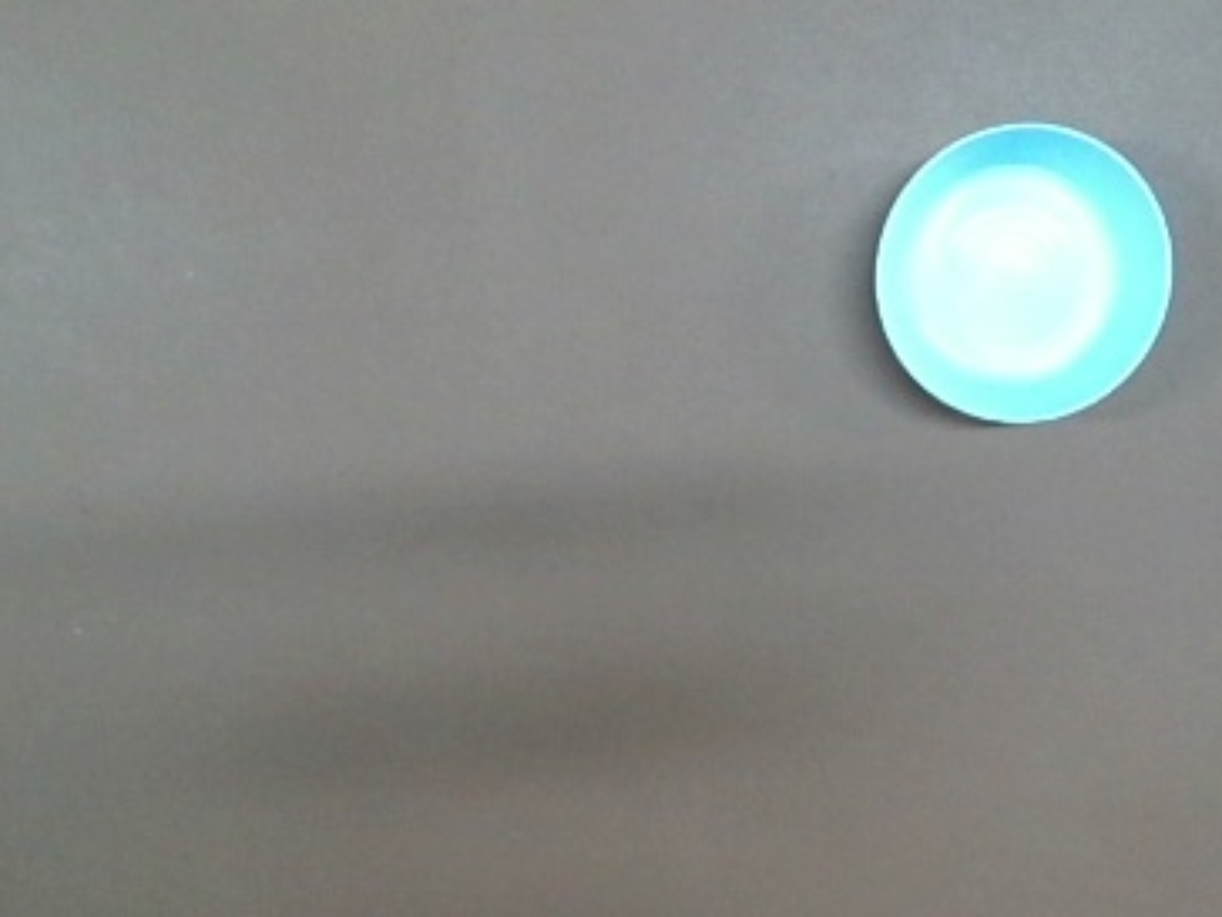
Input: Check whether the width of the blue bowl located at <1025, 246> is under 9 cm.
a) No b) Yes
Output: a
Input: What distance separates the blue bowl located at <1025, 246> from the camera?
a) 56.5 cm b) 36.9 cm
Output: a
